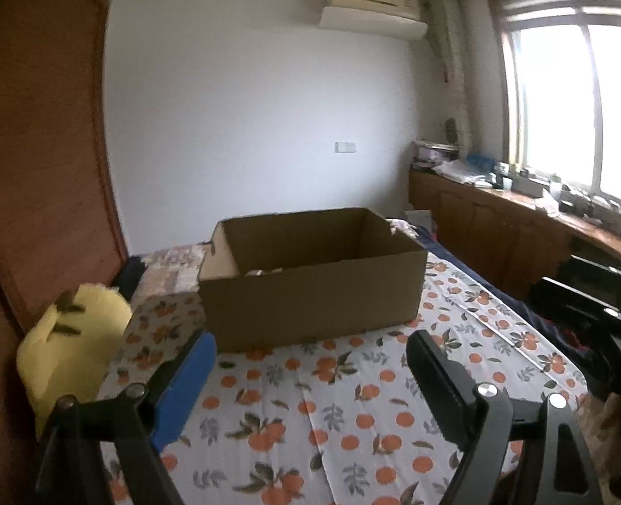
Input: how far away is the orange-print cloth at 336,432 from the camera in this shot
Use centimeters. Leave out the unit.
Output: 24.4
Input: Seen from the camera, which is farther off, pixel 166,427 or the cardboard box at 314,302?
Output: cardboard box at 314,302
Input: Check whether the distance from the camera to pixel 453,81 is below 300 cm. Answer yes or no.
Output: Yes
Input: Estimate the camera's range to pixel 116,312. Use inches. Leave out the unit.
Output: 20.7
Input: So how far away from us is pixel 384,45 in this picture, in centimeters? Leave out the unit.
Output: 179.7
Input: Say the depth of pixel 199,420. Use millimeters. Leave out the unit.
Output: 252
